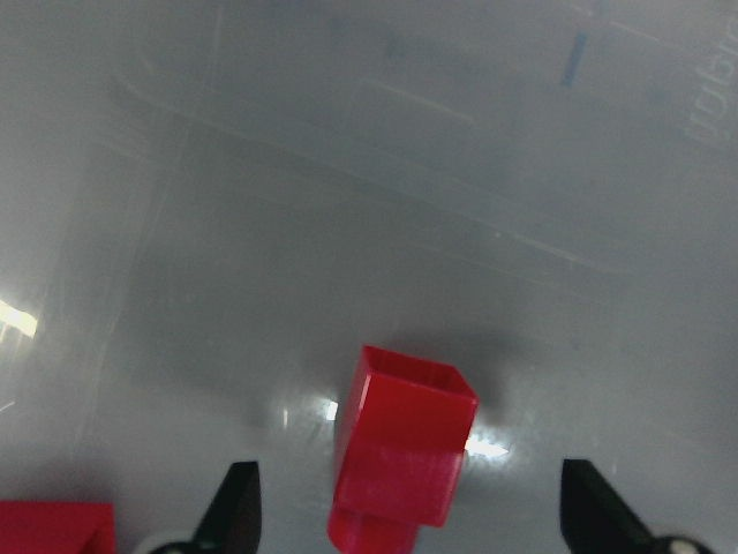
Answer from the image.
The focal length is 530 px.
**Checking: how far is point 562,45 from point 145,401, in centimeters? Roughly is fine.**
17 centimeters.

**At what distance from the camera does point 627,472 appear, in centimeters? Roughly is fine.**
19 centimeters.

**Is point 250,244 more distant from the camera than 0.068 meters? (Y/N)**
Y.

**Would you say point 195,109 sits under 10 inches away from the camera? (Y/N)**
Y.

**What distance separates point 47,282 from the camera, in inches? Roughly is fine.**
6 inches.

